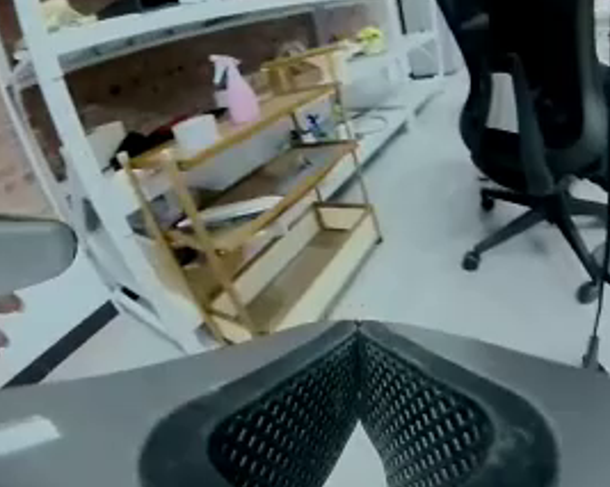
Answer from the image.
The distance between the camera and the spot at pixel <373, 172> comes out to 190.0 cm.
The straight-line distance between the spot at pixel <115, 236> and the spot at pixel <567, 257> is 134.8 cm.
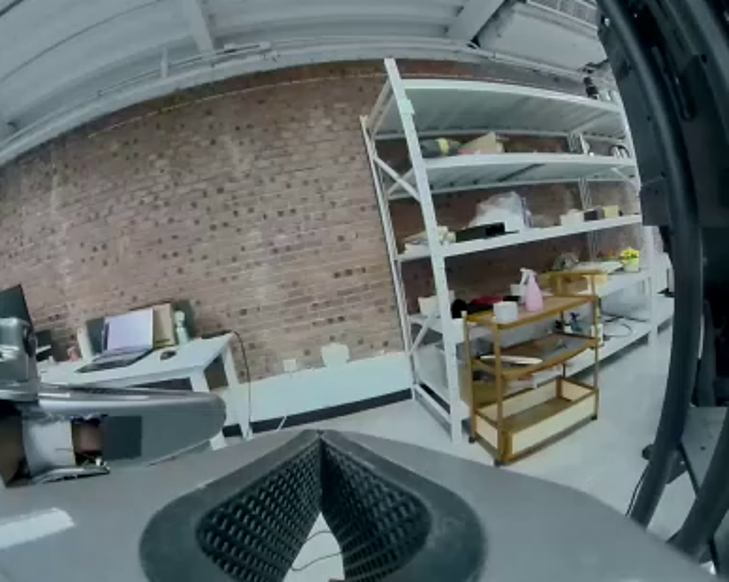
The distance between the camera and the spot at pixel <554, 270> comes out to 213.5 cm.
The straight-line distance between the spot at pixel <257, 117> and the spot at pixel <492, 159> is 148.2 cm.
